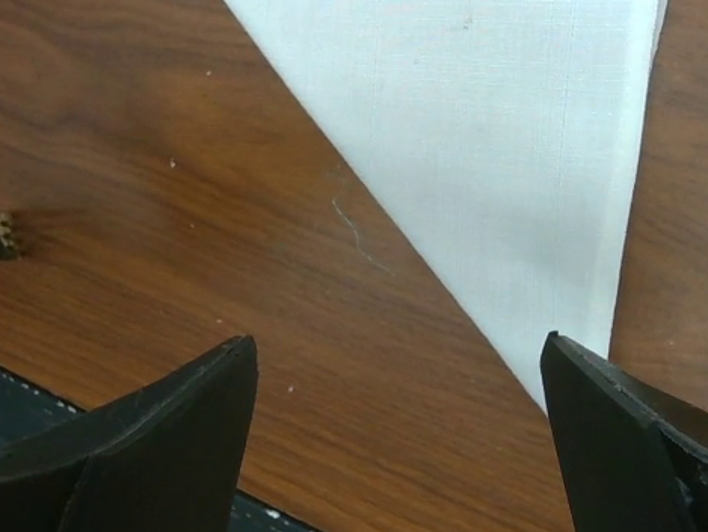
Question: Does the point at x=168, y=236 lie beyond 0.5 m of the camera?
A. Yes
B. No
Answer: B

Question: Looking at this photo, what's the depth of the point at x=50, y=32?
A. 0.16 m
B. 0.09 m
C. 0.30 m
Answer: C

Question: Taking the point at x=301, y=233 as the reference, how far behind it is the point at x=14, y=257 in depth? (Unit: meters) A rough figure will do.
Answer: 0.07 m

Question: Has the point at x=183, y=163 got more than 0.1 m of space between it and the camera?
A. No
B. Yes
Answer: B

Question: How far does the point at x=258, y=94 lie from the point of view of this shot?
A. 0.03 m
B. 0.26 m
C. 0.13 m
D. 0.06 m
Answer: B

